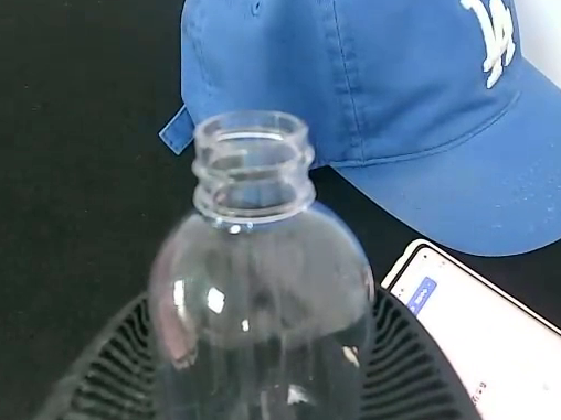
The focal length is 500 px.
**Question:** Given the phone located at (x=529, y=380) and point (x=423, y=176), return the one farther from the camera.
1: point (x=423, y=176)
2: the phone located at (x=529, y=380)
**Answer:** 1

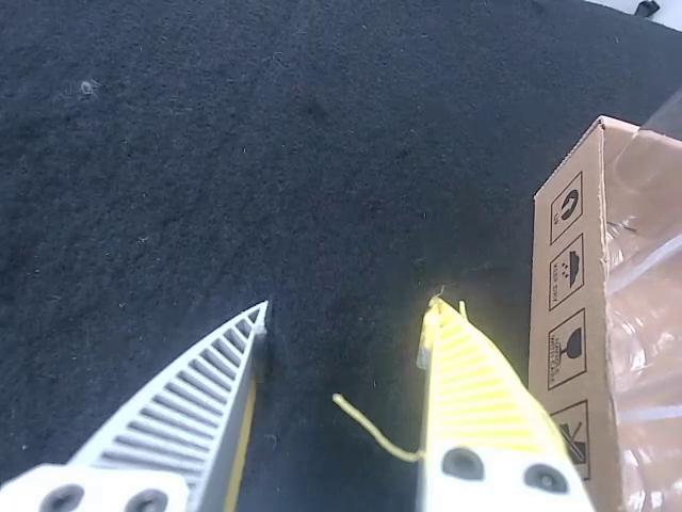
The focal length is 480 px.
**Question:** Given point (x=639, y=65) and the box wall located at (x=571, y=319), return the one farther from the camera.
1: point (x=639, y=65)
2: the box wall located at (x=571, y=319)
**Answer:** 1

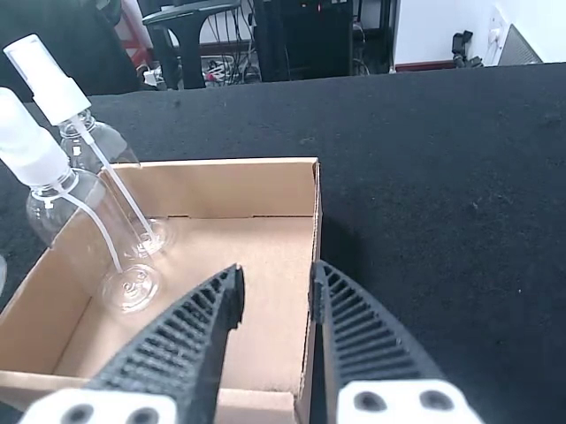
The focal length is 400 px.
**Question:** Given the box floor located at (x=272, y=310) and point (x=215, y=114), return the one farther from the camera.
1: the box floor located at (x=272, y=310)
2: point (x=215, y=114)
**Answer:** 2

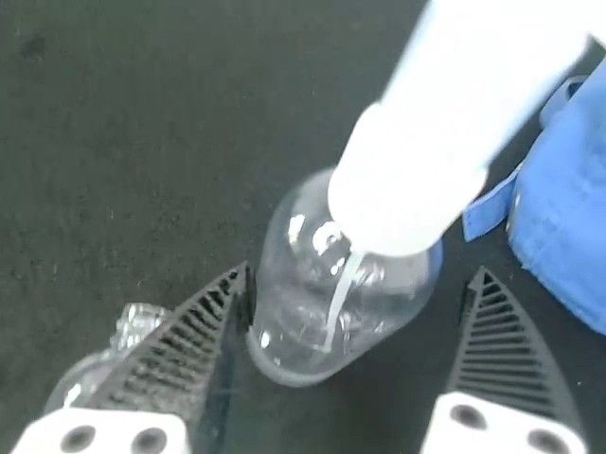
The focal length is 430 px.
**Question:** Given point (x=274, y=411) and point (x=444, y=301), return the one farther from the camera.
1: point (x=274, y=411)
2: point (x=444, y=301)
**Answer:** 2

